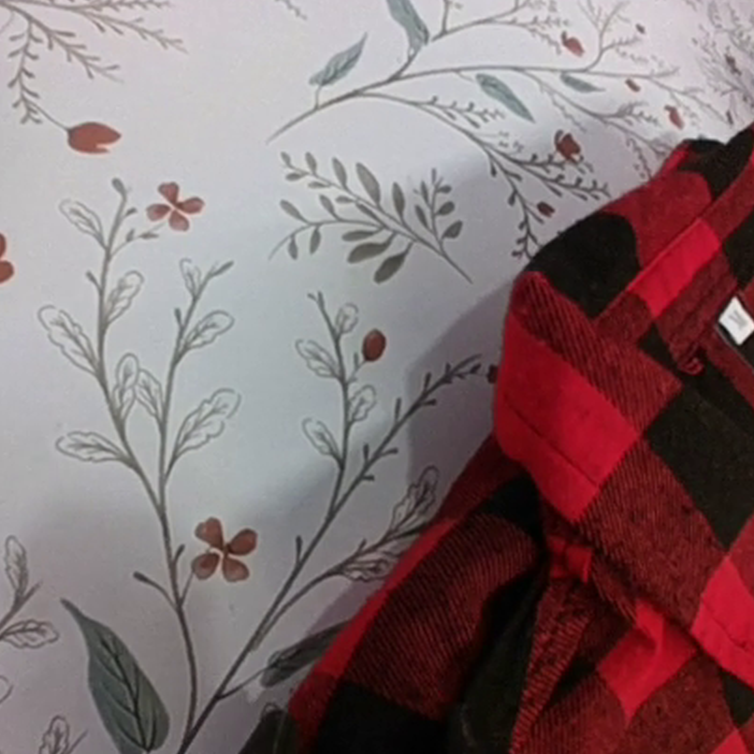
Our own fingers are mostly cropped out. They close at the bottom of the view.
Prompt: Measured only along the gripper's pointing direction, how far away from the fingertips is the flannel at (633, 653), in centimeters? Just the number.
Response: 1.5

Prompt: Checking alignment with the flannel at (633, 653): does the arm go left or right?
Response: right

